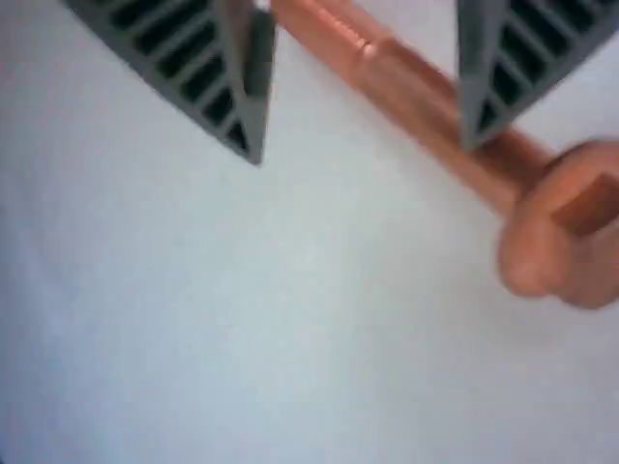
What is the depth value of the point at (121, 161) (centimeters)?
Approx. 12.8cm
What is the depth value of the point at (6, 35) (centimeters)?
Approx. 11.0cm
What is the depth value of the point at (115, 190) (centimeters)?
Approx. 12.8cm
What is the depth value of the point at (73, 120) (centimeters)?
Approx. 12.1cm
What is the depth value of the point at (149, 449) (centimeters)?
Approx. 14.2cm
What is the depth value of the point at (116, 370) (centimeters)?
Approx. 13.6cm
